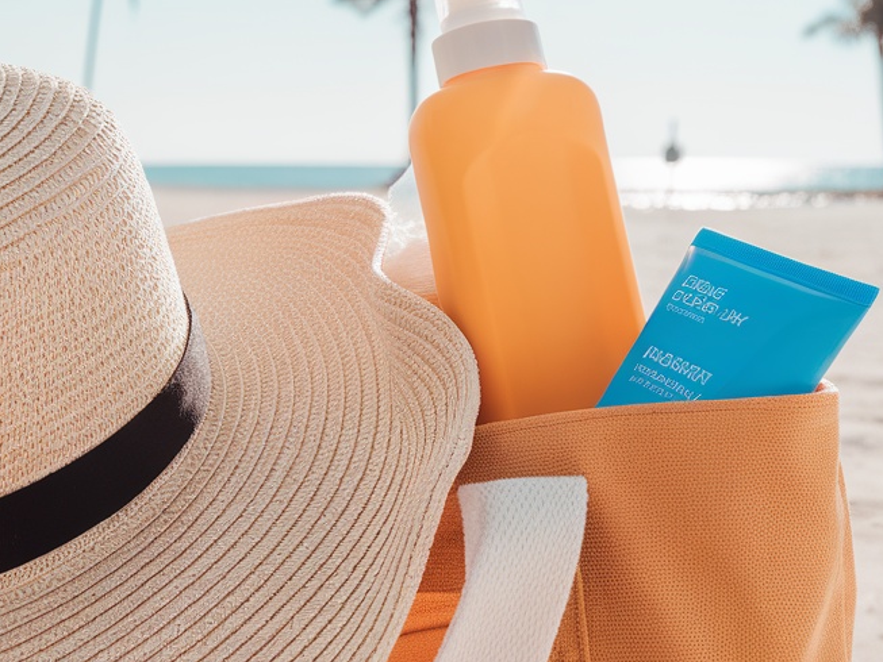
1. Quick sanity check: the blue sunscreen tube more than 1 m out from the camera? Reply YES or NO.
NO.
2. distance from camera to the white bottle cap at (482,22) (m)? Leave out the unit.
0.449
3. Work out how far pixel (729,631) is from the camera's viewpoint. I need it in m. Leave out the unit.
0.428
